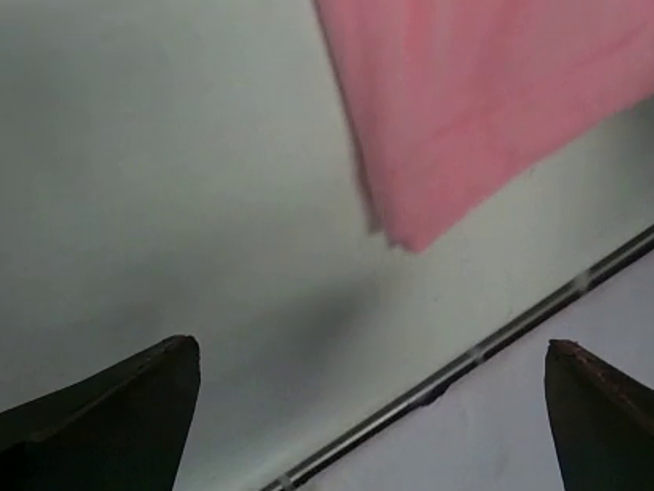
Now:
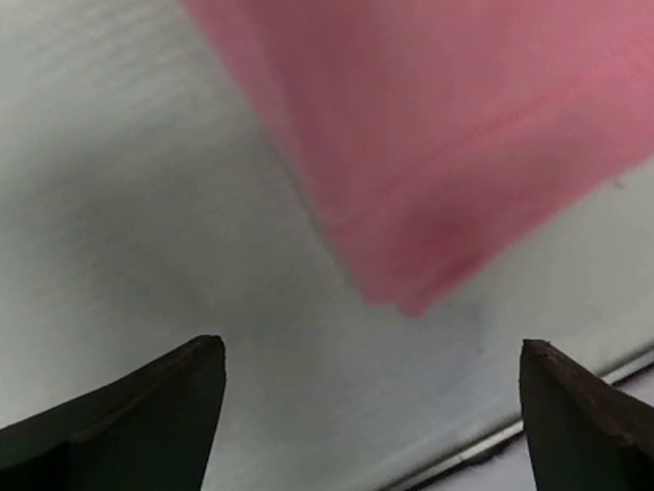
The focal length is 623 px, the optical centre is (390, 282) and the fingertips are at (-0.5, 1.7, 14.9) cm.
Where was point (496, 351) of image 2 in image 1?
[448, 300]
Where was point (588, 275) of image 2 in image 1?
[508, 242]
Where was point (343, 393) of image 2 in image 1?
[343, 328]
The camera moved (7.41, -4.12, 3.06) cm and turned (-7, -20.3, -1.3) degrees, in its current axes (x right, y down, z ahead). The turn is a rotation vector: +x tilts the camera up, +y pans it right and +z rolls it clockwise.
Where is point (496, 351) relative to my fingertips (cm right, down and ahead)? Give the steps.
Same point in image 1: (448, 300)
Lens distortion: small
With the camera's turn undone = (448, 300) rotated by (7, 20.3, 1.3) degrees = (690, 225)
Shift in x = 690 − 496 = 194 px
Pixels from centre = 690 − 390 = 300 px
Depth = (focal length × move right − pixels from centre × move ahead) / shift = (623 × 7.41 − 300 × 3.06) / 194 = (4616.43 − 918) / 194 = 3698.43 / 194 = 19.1 cm
Right of the camera = (x − centre x) × depth / focal length = (496 − 390) × 19.1 / 623 = 3.2 cm
Down from the camera = (y − centre y) × depth / focal length = (351 − 282) × 19.1 / 623 = 2.1 cm
Offset = (right, down, depth) − fingertips = (3.2, 2.1, 19.1) − (-0.5, 1.7, 14.9) = (3.7, 0.4, 4.2) cm
Is that point where the fingertips would close? no
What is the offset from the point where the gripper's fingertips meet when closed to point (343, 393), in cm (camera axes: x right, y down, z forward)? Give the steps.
Same point in image 1: (343, 328)
Lens distortion: small
With the camera's turn undone = (343, 328) rotated by (7, 20.3, 1.3) degrees = (568, 253)
Shift in x = 568 − 343 = 225 px
Pixels from centre = 568 − 390 = 178 px
Depth = (focal length × move right − pixels from centre × move ahead) / shift = (623 × 7.41 − 178 × 3.06) / 225 = (4616.43 − 544.68) / 225 = 4071.75 / 225 = 18.1 cm
Right of the camera = (x − centre x) × depth / focal length = (343 − 390) × 18.1 / 623 = -1.4 cm
Down from the camera = (y − centre y) × depth / focal length = (393 − 282) × 18.1 / 623 = 3.2 cm
Offset = (right, down, depth) − fingertips = (-1.4, 3.2, 18.1) − (-0.5, 1.7, 14.9) = (-0.9, 1.5, 3.2) cm
Is that point where the fingertips would close? no
